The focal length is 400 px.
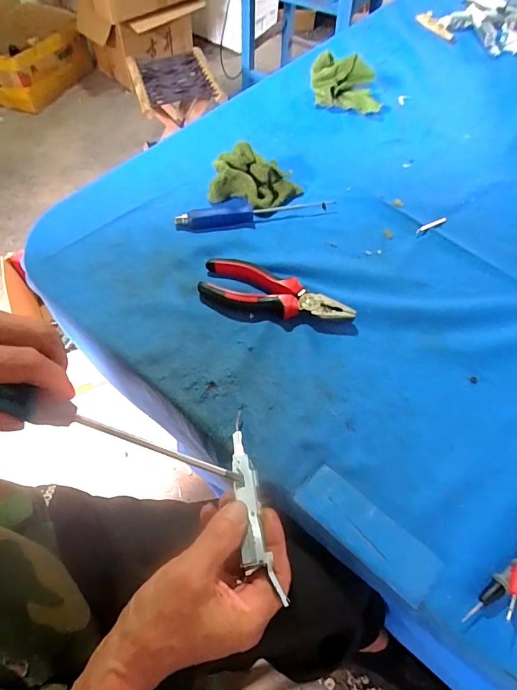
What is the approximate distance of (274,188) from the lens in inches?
19.95

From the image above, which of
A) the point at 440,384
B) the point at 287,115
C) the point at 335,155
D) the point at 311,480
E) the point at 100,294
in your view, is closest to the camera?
the point at 311,480

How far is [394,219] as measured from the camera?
502 millimetres

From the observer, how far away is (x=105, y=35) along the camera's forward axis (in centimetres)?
176.4

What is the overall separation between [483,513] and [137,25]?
2110 millimetres

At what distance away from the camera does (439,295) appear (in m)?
0.440

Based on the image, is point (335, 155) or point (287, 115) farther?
point (287, 115)

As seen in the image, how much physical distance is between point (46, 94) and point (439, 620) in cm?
244.0

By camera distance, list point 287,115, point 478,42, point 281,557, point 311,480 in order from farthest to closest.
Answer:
1. point 478,42
2. point 287,115
3. point 311,480
4. point 281,557

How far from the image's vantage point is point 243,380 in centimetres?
37.2

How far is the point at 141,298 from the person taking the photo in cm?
42.3

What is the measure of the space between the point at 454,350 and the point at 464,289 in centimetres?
8.2

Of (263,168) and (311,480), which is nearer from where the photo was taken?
(311,480)

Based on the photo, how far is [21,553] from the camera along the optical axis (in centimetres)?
29.9

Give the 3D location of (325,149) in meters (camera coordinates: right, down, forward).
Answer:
(0.091, -0.267, 0.577)

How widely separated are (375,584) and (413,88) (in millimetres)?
712

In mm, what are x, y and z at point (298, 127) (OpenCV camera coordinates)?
(57, -311, 604)

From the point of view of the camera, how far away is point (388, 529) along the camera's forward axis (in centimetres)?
30.5

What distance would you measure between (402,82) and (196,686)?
0.837 m

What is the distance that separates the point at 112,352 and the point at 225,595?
241 mm

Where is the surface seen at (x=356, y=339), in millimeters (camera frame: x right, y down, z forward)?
(97, -4, 403)

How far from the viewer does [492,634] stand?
0.889 ft

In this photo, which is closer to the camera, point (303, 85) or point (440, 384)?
point (440, 384)
